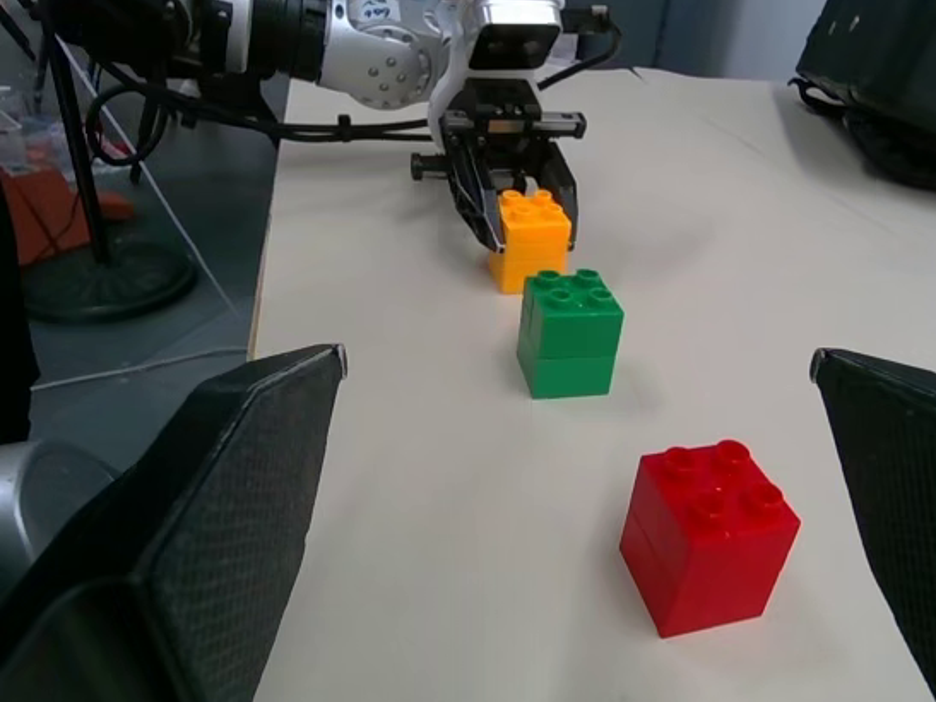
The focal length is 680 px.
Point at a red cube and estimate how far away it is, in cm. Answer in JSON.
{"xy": [709, 535], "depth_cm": 16.0}
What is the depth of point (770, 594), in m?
0.19
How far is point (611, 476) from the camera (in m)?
0.23
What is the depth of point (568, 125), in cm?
36.3
